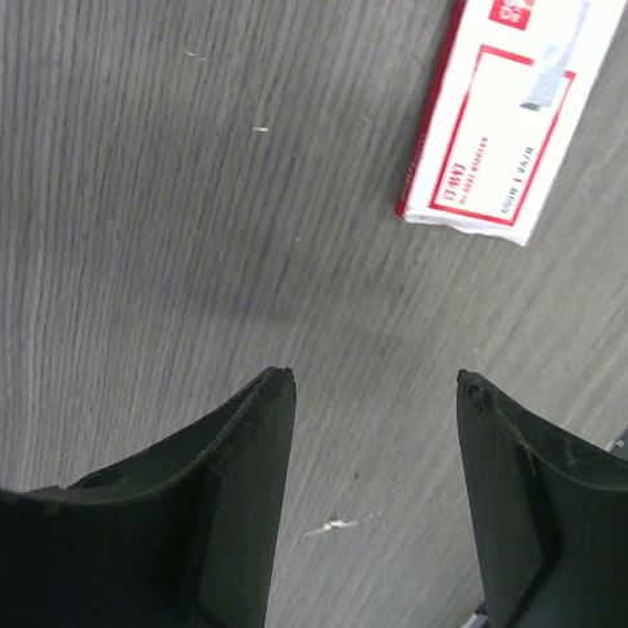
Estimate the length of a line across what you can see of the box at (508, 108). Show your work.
Physical size ≈ 4.0 cm
Edges: (431, 86), (574, 128)
Apparent size = √((574 − 431)² + (128 − 86)²) = 149 px
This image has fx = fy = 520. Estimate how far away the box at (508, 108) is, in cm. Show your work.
Distance = focal length × physical size / apparent size = 520 × 4.0 / 149 = 14.0 cm
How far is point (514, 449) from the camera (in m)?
0.088
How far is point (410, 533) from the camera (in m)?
0.235
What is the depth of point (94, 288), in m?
0.155
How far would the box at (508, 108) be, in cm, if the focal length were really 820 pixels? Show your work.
Distance = focal length × physical size / apparent size = 820 × 4.0 / 149 = 22.0 cm
